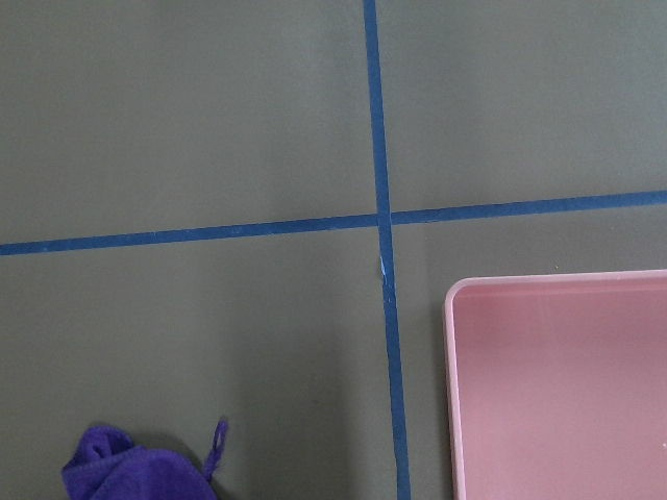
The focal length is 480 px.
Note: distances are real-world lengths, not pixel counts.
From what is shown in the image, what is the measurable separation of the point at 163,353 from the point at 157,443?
0.071 metres

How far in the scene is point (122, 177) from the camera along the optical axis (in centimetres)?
41.0

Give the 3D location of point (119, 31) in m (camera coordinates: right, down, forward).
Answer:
(-0.189, -0.191, 0.423)

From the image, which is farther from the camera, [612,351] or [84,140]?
[84,140]

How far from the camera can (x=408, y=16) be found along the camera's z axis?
396mm

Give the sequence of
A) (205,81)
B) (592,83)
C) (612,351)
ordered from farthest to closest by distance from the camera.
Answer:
(205,81), (592,83), (612,351)

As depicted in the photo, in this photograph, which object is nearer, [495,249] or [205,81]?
[495,249]

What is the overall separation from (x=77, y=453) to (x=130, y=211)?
19.8 centimetres

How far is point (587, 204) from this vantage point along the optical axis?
0.367 m

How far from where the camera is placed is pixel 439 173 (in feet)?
1.252

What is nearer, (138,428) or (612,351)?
(612,351)

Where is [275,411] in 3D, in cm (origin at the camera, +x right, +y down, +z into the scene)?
(-4.6, 12.9, 37.8)

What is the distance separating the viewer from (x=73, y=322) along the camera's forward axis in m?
0.403

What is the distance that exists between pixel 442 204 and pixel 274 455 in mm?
236

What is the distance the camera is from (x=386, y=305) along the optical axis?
0.377 m

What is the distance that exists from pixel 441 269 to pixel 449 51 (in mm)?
177

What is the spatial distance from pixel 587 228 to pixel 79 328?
0.414m

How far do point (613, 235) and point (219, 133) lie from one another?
321 millimetres

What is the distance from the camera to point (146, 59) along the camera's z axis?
1.369ft

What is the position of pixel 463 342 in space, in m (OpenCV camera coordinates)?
(0.097, 0.071, 0.365)

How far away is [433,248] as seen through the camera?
377mm

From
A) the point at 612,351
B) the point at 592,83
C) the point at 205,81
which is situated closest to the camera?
the point at 612,351

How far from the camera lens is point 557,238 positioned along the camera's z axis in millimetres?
367
